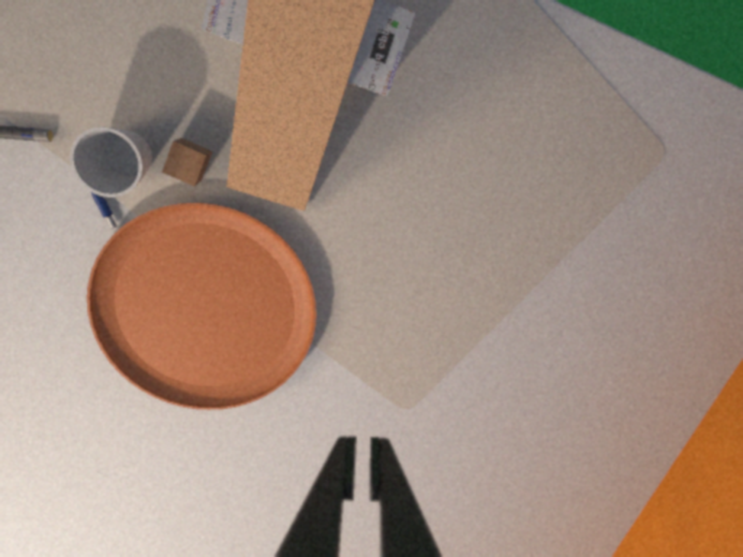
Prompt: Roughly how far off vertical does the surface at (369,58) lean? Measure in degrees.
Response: 90

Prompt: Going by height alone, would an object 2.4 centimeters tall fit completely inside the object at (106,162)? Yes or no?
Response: yes

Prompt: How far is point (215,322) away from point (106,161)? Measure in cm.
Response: 16.9

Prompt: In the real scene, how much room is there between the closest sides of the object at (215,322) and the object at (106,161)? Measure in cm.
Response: 2.6

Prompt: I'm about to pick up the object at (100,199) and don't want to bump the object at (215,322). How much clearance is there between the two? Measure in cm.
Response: 0.7

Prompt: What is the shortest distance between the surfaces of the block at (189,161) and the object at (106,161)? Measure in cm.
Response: 1.2

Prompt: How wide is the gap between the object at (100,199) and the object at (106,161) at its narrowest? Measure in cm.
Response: 1.7

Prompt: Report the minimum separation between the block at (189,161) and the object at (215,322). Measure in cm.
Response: 1.7

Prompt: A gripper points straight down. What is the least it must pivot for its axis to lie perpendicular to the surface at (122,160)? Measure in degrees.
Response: 0

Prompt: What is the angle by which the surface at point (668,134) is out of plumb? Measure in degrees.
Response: 89

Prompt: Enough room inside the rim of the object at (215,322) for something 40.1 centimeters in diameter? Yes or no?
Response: no

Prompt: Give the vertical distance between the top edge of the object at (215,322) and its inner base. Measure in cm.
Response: 1.1

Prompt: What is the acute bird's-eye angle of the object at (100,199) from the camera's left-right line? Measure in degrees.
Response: 71

